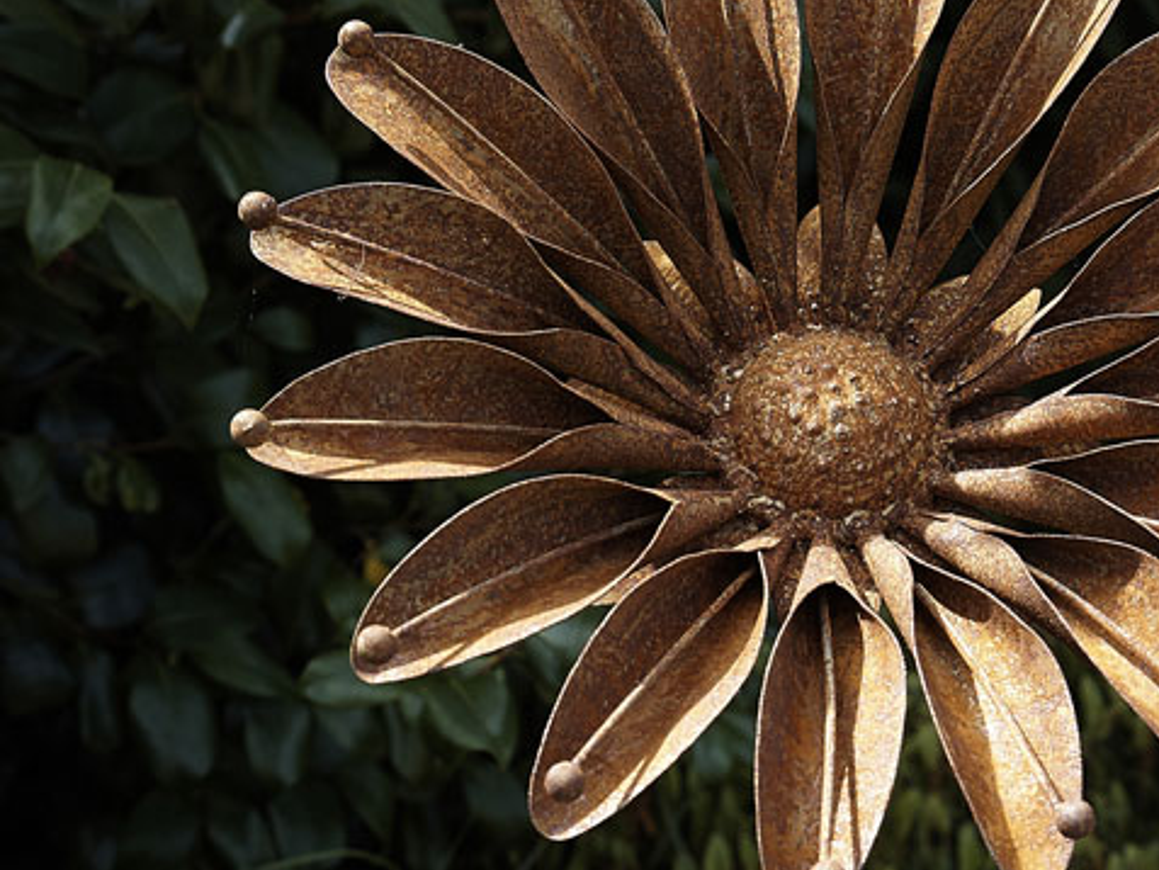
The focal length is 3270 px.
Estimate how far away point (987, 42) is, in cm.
86.8
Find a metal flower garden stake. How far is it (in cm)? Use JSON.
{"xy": [846, 373], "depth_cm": 84.8}
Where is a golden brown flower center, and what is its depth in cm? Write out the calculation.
Location: (832, 421)
Edges: (722, 387), (936, 455)
Apparent size = sqrt((936 - 722)^2 + (455 - 387)^2) = 225 px
Physical size ≈ 5.8 cm
Depth = focal length * physical size / apparent size = 3270 * 5.8 / 225 = 84.3 cm
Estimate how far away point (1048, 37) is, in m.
0.864
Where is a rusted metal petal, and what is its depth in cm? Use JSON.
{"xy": [873, 30], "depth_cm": 86.7}
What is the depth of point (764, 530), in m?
0.842
